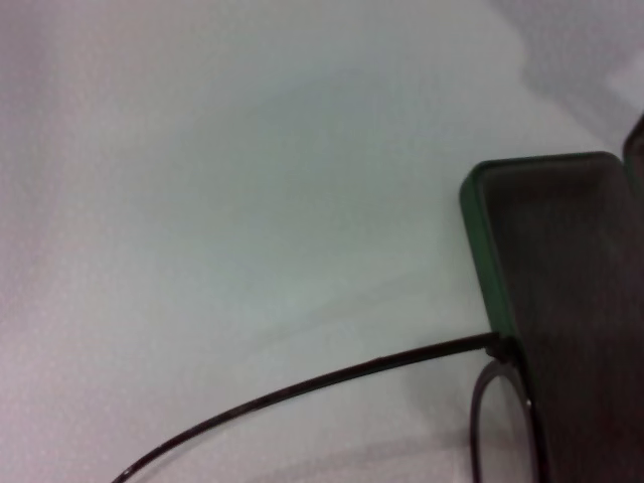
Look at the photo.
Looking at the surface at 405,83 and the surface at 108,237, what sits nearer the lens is the surface at 108,237.
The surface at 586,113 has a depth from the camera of 25.4 centimetres.
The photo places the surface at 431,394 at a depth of 20.8 centimetres.
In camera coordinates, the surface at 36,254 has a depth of 20.1 centimetres.
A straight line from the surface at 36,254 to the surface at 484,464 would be 16.3 centimetres long.
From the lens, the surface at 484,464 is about 20.4 centimetres away.
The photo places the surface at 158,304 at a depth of 20.2 centimetres.
